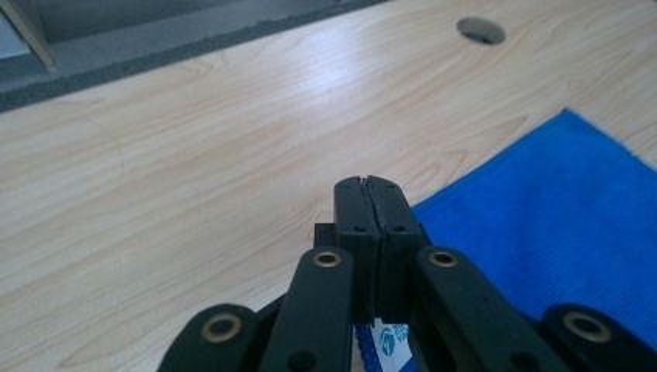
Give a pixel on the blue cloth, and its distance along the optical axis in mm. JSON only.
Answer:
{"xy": [558, 216], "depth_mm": 209}

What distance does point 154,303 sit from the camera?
0.17m

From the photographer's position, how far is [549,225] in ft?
0.67

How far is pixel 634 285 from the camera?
0.19 m

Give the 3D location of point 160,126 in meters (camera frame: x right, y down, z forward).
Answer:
(-0.115, -0.041, 0.230)

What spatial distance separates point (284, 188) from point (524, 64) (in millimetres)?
254

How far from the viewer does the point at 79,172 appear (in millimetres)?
204

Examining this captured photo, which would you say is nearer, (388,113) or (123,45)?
(388,113)

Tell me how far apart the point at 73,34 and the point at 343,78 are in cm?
138.6

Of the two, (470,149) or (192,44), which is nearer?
(470,149)

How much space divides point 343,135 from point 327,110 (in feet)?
0.09

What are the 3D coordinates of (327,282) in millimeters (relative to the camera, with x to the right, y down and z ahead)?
(0, 19, 65)

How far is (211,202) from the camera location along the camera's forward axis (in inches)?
7.85

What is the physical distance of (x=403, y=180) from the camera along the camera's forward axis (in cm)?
21.9

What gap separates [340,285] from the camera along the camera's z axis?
0.06 metres

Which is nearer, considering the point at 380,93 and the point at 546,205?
the point at 546,205

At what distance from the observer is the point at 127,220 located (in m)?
0.19

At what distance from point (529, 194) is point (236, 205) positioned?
7.30 inches
